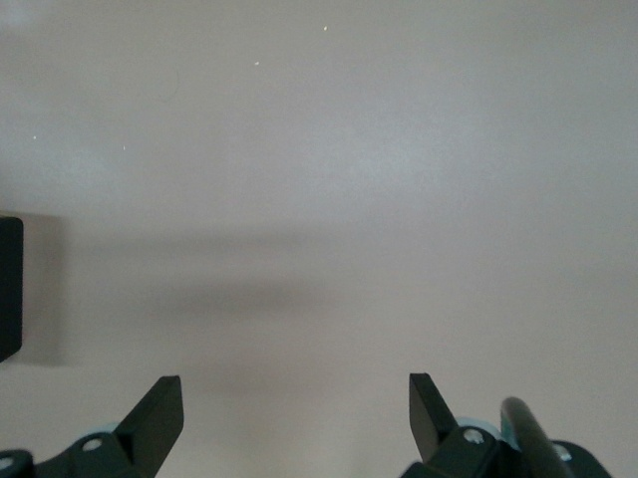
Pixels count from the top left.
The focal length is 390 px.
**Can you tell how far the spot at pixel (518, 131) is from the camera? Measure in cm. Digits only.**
58

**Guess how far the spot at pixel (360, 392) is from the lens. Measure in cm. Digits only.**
64

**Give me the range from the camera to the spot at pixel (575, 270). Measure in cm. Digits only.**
61

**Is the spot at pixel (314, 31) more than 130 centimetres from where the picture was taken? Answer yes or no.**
No.

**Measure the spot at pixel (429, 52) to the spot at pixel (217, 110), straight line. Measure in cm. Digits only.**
33

